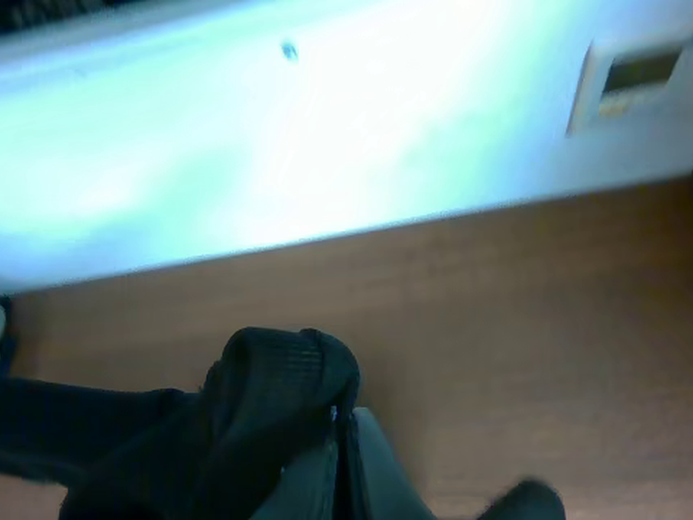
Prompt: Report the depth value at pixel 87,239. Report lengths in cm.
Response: 74.1

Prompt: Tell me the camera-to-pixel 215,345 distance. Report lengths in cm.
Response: 70.4

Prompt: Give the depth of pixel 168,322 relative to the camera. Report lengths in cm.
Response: 74.3

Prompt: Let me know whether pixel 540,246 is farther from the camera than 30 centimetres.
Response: yes

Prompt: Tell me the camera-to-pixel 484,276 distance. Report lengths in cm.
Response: 69.4

